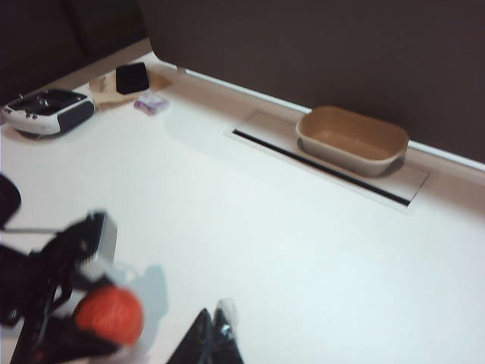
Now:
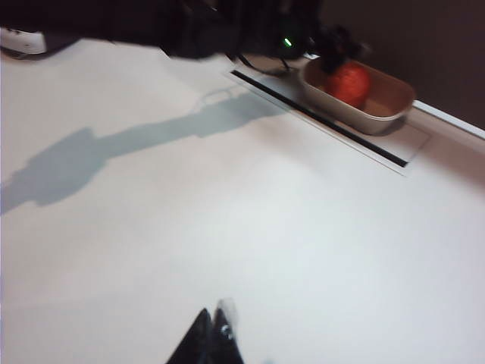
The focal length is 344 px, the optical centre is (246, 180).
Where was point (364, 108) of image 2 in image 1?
[361, 153]
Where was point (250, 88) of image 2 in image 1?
[250, 144]
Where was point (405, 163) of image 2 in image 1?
[408, 202]
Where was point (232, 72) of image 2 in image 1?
[233, 131]
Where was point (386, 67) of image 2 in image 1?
[377, 113]
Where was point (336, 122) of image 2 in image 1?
[335, 168]
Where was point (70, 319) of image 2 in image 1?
out of view
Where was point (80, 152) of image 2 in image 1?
hidden
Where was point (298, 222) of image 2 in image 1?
[310, 270]
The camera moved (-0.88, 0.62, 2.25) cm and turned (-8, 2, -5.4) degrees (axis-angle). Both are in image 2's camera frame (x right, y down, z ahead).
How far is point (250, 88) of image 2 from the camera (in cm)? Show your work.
In image 1: (250, 144)
Lens distortion: small
With the camera's turn undone = (250, 144) rotated by (8, -2, 5.4) degrees = (244, 94)
Shift in x = 244 - 250 = -6 px, too small to triangulate
Depth ≈ 65.1 cm
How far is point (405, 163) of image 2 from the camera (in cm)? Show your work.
In image 1: (408, 202)
Lens distortion: small
With the camera's turn undone = (408, 202) rotated by (8, -2, 5.4) degrees = (393, 168)
Shift in x = 393 - 405 = -12 px
Pixels from centre = 393 - 246 = 147 px
Depth = (focal length × move right - pixels from centre × move ahead) / shift = (344 × (-0.88) - 147 × 2.25) / (-12) = (-302.72 - 330.75) / (-12) = -633.47 / (-12) = 52.8 cm
